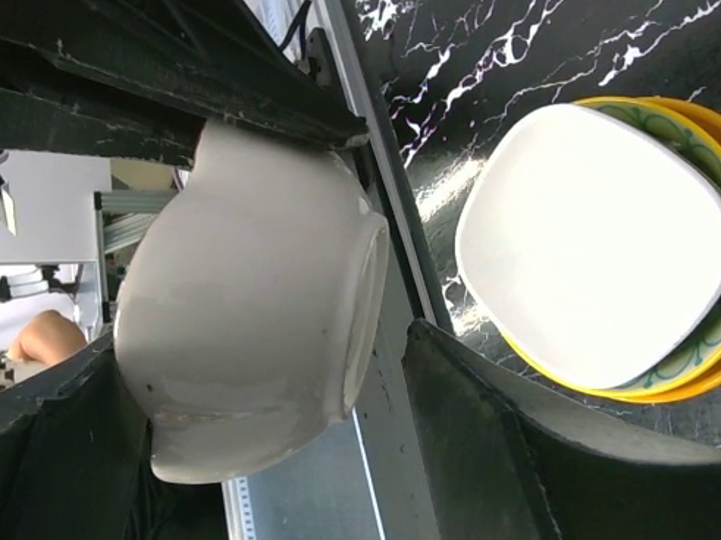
Query: What gripper opening do I need for the white bowl @ [598, 241]? Round it.
Result: around 10 centimeters
Query: What's the depth of the white bowl @ [598, 241] in this frame? Round it.
Result: around 22 centimeters
